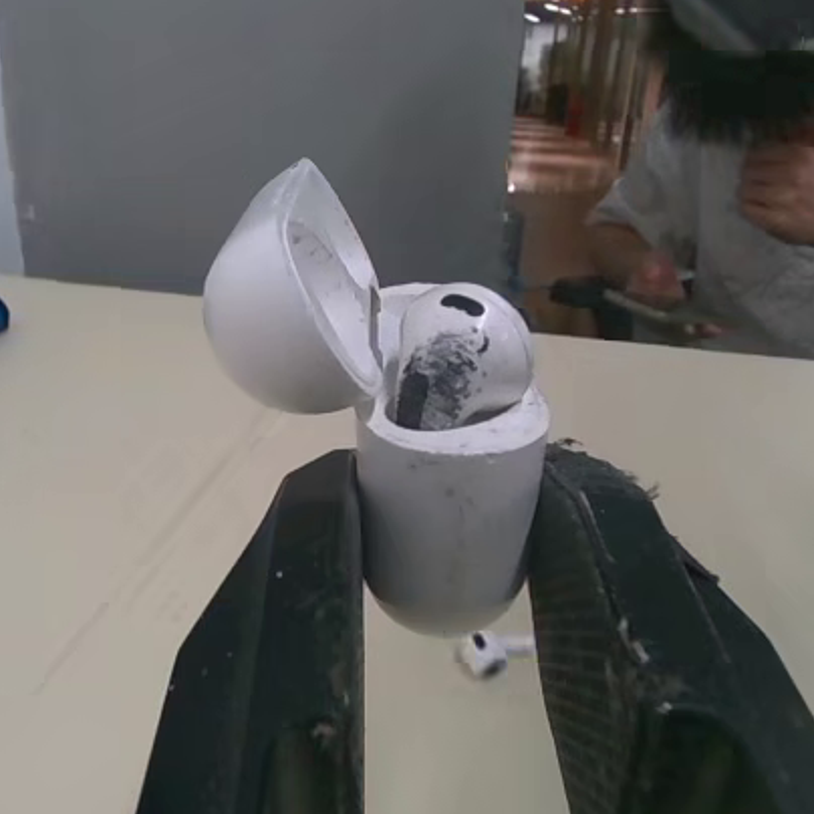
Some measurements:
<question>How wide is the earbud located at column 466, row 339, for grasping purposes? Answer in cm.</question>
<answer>About 1.4 cm, judging by the image.</answer>
